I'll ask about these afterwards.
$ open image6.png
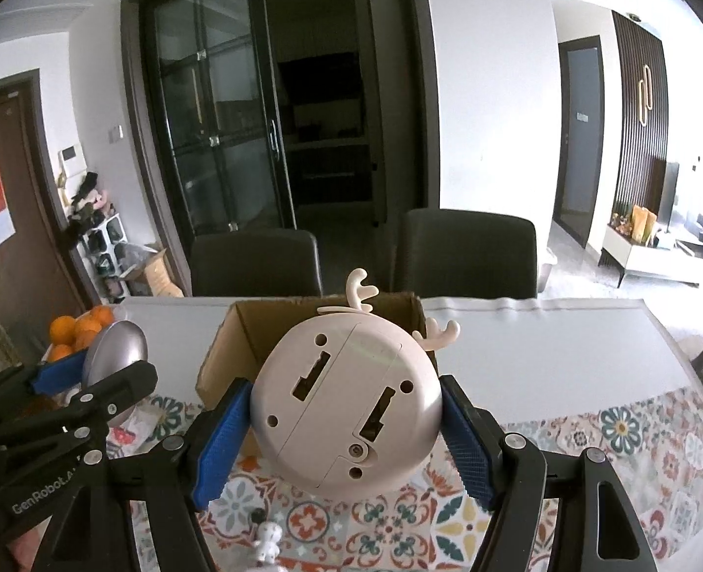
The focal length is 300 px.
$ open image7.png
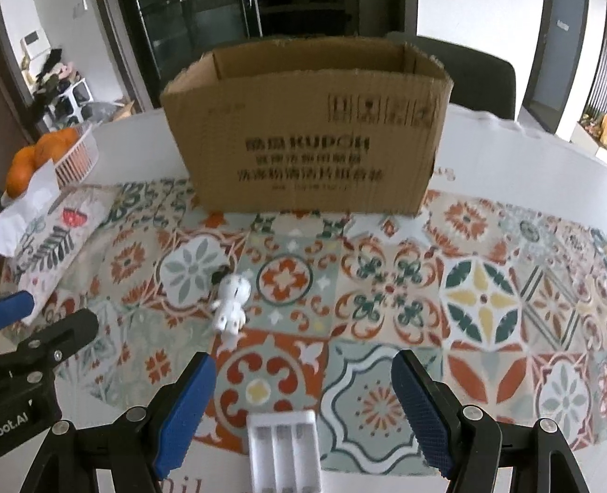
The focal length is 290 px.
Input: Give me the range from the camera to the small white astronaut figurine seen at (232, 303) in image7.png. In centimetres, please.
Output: 21.7 centimeters
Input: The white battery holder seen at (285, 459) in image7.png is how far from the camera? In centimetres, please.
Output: 15.3 centimeters
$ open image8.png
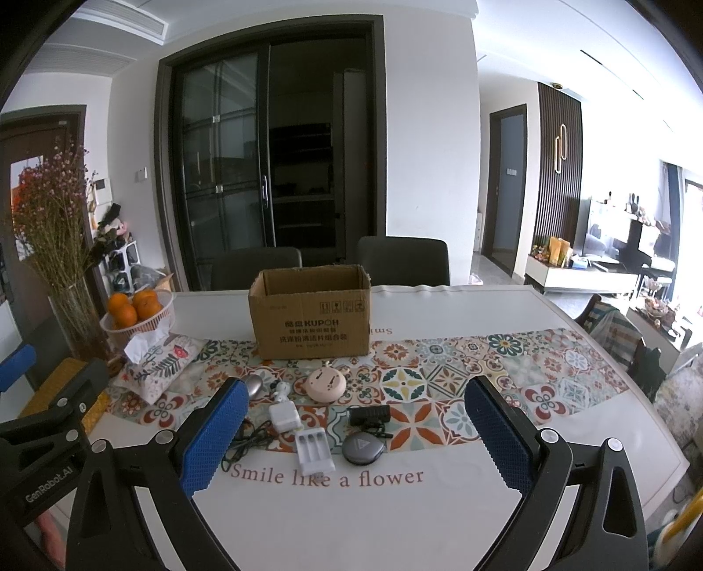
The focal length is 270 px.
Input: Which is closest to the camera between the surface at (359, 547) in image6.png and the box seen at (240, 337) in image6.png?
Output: the surface at (359, 547) in image6.png
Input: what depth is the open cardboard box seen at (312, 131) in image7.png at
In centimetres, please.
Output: 21.8 centimeters
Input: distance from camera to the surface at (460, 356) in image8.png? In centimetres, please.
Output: 55.0 centimeters
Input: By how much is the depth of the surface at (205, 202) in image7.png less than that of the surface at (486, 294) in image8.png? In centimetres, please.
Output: 52.8 centimeters
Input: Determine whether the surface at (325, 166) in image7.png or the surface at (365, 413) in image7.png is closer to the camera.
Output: the surface at (365, 413) in image7.png
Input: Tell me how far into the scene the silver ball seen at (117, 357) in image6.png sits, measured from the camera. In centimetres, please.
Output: 11.8 centimeters
